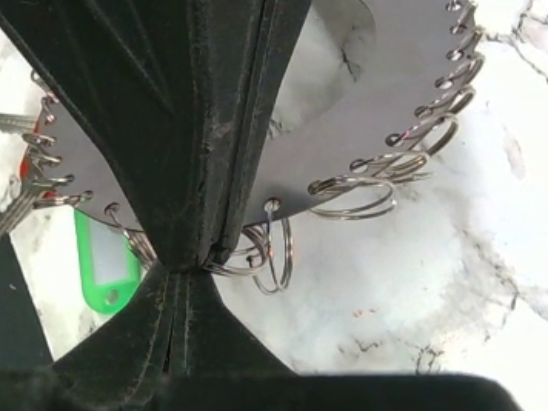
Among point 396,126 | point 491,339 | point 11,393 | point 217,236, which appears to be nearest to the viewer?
point 11,393

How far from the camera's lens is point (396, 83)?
6.41 inches

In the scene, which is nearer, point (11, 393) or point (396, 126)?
point (11, 393)

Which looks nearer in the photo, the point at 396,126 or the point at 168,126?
the point at 168,126

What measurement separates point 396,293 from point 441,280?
16 mm

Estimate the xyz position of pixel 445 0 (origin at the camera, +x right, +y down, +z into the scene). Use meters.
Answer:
(0.049, -0.058, 0.177)

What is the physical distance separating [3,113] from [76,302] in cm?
8.5

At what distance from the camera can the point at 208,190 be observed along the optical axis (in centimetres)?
10.9

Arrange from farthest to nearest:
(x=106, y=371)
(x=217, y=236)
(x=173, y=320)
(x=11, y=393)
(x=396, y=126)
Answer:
1. (x=396, y=126)
2. (x=217, y=236)
3. (x=173, y=320)
4. (x=106, y=371)
5. (x=11, y=393)

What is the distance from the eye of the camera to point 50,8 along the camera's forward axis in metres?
0.114

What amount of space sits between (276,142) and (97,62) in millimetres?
57

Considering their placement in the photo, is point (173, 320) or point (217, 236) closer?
point (173, 320)

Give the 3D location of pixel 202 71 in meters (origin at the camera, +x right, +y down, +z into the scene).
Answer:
(-0.011, -0.021, 0.094)

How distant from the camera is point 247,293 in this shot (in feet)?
0.718

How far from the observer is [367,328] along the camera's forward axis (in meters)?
0.214

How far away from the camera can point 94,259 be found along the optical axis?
21.2 cm

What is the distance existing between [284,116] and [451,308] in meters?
0.089

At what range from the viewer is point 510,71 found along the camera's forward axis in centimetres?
22.4

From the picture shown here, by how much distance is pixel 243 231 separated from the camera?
149mm

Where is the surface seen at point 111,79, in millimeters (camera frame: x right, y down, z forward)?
(-31, -24, 113)

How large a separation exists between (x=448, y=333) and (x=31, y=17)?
0.165 metres

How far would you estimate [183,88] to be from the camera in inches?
3.95

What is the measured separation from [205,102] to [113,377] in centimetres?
4.6
